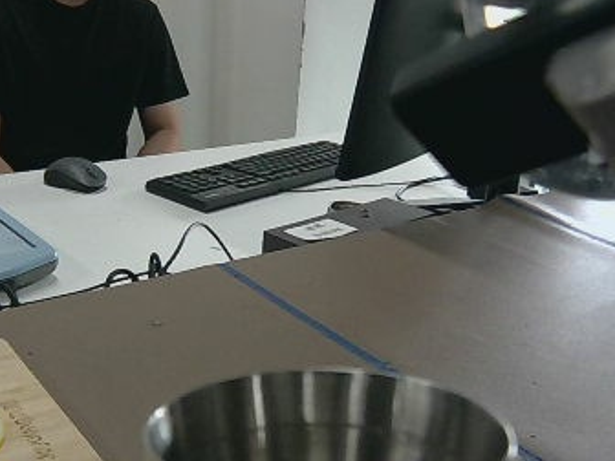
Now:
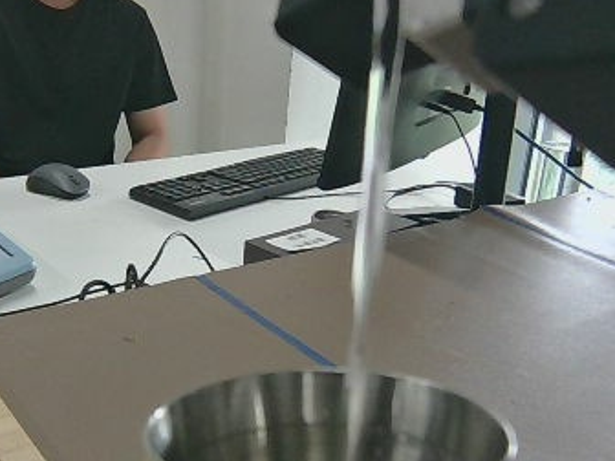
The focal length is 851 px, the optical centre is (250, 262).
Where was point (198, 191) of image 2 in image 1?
[214, 183]
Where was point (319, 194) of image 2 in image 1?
[334, 186]
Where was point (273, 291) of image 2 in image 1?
[295, 279]
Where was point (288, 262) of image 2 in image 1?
[307, 251]
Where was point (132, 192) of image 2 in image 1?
[149, 185]
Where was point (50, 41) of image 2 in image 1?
[64, 36]
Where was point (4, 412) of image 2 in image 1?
[42, 393]
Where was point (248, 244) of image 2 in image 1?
[266, 234]
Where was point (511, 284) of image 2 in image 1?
[529, 271]
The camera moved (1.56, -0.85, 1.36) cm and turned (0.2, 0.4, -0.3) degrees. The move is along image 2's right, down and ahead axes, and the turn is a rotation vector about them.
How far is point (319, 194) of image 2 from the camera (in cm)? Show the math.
In image 1: (334, 186)
Lens distortion: small
Without the rotation = (334, 186) rotated by (-0.2, -0.4, 0.3) degrees = (328, 189)
Shift in x = 328 - 319 = 9 px, too small to triangulate
Depth by eye ≈ 139.2 cm
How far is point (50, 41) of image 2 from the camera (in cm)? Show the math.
In image 1: (64, 36)
Lens distortion: small
Without the rotation = (64, 36) rotated by (-0.2, -0.4, 0.3) degrees = (59, 38)
Shift in x = 59 - 50 = 9 px, too small to triangulate
Depth by eye ≈ 168.5 cm
